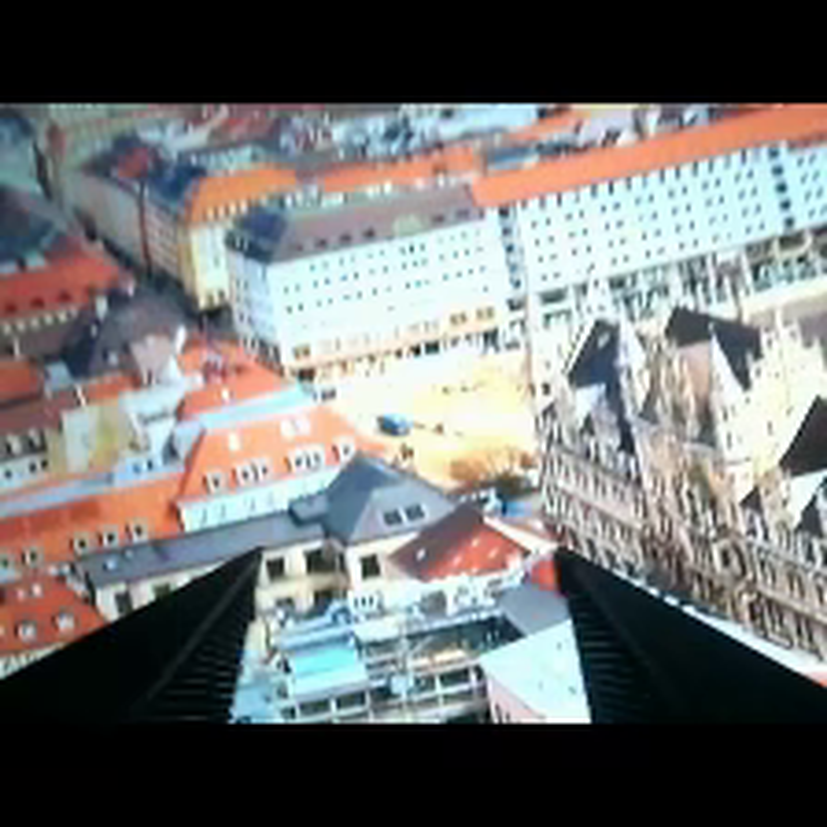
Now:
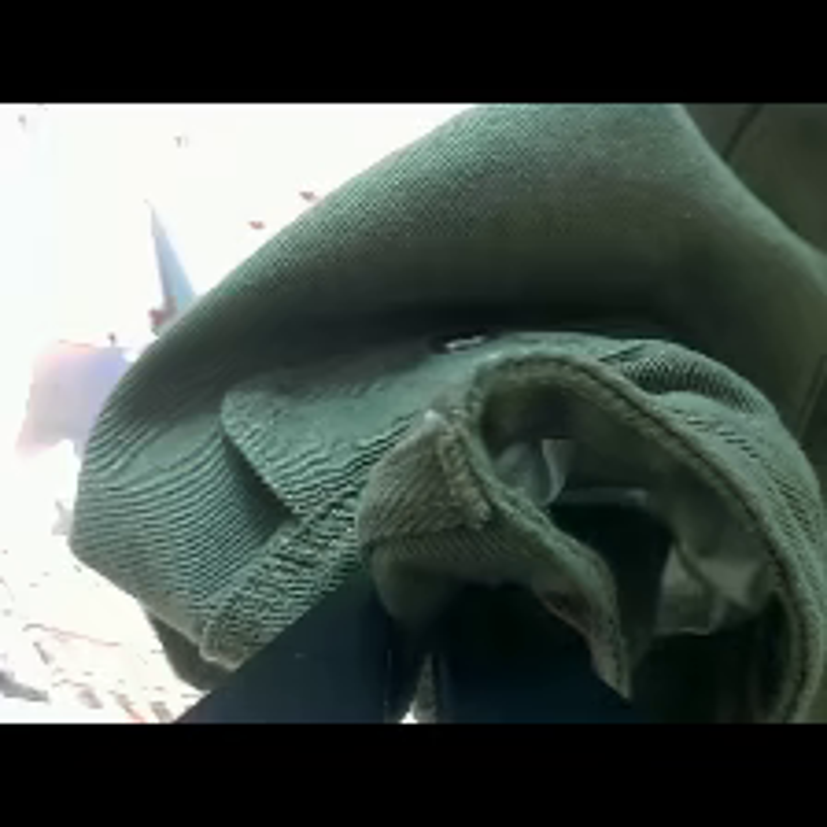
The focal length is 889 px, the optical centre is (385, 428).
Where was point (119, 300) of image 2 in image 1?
out of view
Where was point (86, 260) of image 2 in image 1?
out of view
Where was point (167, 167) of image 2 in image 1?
out of view
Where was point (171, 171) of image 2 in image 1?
out of view
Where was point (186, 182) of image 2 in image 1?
out of view
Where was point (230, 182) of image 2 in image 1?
out of view
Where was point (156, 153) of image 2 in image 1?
out of view
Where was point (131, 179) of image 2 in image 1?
out of view
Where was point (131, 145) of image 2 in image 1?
out of view
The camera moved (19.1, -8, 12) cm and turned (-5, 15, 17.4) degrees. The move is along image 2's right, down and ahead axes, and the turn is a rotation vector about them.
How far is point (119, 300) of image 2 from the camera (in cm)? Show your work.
In image 1: out of view, so can't triangulate
Depth ≈ 28.3 cm
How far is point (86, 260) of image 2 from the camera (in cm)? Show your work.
In image 1: out of view, so can't triangulate
Depth ≈ 28.3 cm
